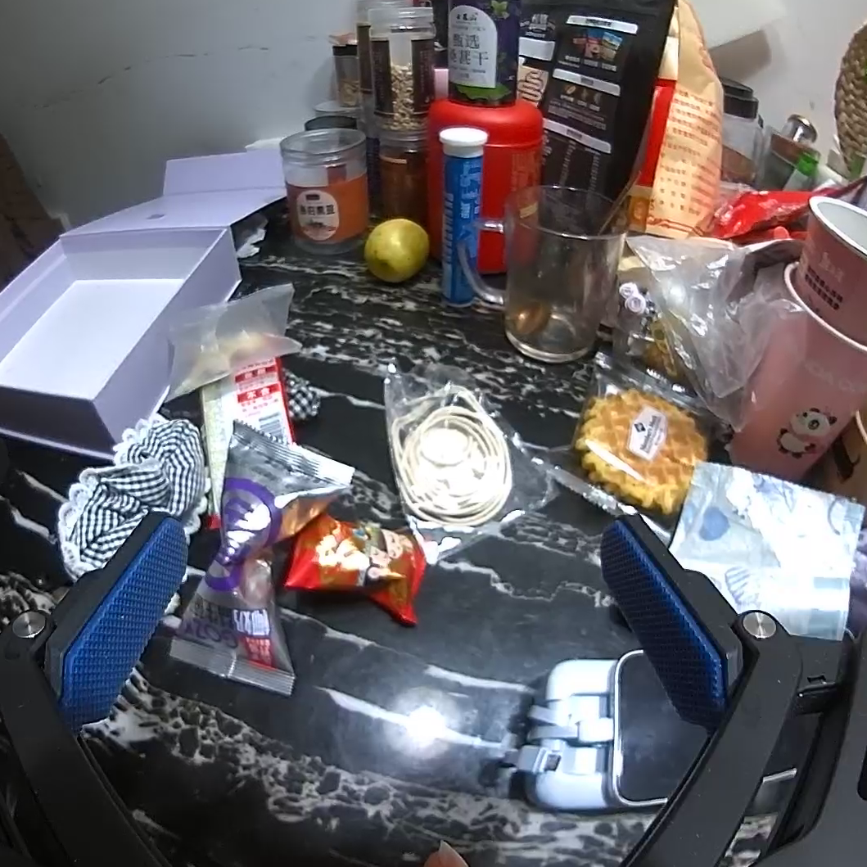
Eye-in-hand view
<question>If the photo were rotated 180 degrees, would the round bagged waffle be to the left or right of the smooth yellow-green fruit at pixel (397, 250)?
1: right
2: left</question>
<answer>2: left</answer>
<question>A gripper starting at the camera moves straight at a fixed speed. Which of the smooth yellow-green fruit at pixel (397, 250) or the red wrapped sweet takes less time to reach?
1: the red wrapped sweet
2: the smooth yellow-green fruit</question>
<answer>1: the red wrapped sweet</answer>
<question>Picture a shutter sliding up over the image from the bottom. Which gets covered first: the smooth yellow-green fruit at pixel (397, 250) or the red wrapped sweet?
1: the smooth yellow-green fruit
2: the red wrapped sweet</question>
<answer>2: the red wrapped sweet</answer>
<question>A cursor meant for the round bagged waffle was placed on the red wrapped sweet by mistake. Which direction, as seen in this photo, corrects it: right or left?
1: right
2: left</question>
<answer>1: right</answer>
